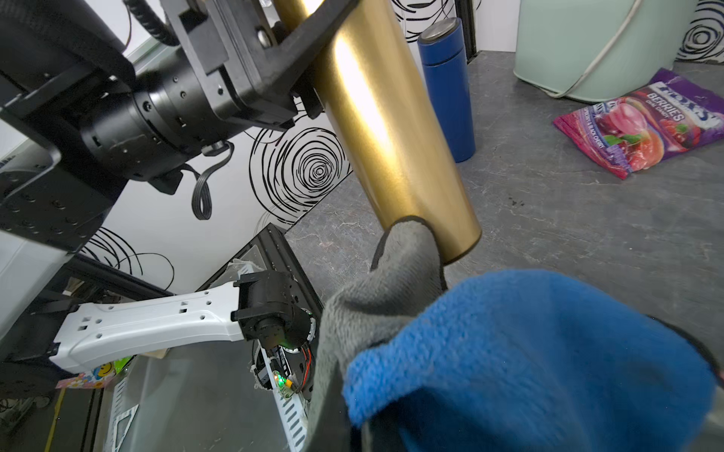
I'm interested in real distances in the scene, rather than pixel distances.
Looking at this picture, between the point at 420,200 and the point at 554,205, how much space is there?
1.149 ft

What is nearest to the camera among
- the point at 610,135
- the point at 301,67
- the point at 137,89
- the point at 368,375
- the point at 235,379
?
the point at 368,375

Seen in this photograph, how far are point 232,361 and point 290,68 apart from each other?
0.52 meters

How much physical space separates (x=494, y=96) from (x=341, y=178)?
412 millimetres

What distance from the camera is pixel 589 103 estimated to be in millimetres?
438

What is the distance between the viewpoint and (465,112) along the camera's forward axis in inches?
17.12

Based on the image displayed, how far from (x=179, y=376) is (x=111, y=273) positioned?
243 mm

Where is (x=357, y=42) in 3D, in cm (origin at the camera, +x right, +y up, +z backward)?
(0.2, 9.2, -13.6)

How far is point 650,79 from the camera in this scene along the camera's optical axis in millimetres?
387

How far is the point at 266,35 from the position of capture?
125mm

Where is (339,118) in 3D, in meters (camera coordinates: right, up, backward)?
(-0.010, 0.062, -0.157)

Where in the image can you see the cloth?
(403, 266)

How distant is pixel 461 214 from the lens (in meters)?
0.16

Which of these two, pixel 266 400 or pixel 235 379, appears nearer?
pixel 266 400

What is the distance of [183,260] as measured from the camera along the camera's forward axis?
60.3 centimetres

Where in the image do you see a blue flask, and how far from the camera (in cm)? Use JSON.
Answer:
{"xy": [446, 85], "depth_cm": 39.9}

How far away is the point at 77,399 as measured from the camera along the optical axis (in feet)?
1.98

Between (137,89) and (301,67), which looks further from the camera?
(137,89)

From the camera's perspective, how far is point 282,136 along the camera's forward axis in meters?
0.59
